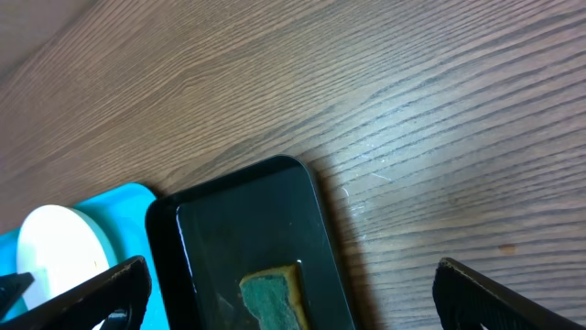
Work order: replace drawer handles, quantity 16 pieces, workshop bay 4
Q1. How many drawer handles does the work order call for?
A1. 16 pieces

Q2. How much more remote from the camera is point column 250, row 71 than point column 139, row 285 in meters?
A2. 0.211

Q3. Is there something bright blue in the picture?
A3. Yes, there is a bright blue item on the left side.

Q4. Pick the nearer of the sponge located at column 273, row 298 and point column 148, row 129.
A4. sponge located at column 273, row 298

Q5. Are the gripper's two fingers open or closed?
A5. Open, spread apart

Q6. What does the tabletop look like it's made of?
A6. It looks like wood, with a visible grain.

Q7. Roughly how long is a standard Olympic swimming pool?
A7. 50 metres

Q8. how far away is point column 514, row 288 from the camera in this shot
In meters, please.
A8. 0.214

